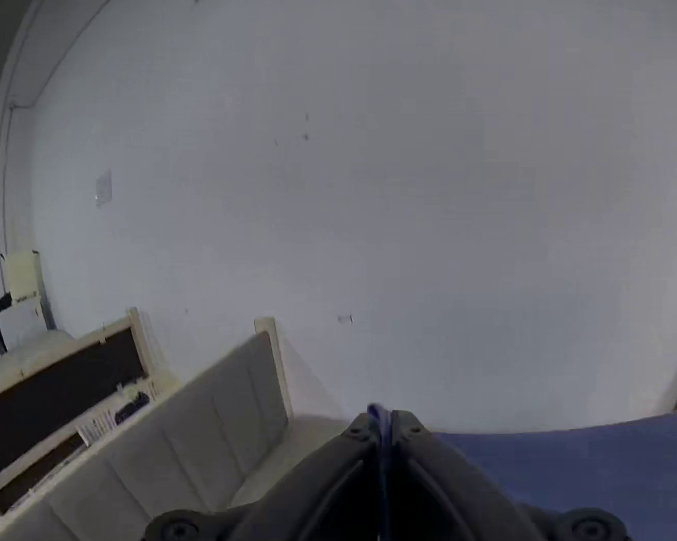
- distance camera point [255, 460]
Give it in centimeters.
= 76.2
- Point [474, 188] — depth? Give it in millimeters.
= 665
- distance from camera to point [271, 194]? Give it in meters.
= 0.879
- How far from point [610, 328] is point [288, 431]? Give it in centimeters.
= 110.2
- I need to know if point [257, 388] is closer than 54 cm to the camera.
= Nope.
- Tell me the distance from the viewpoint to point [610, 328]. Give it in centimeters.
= 57.1
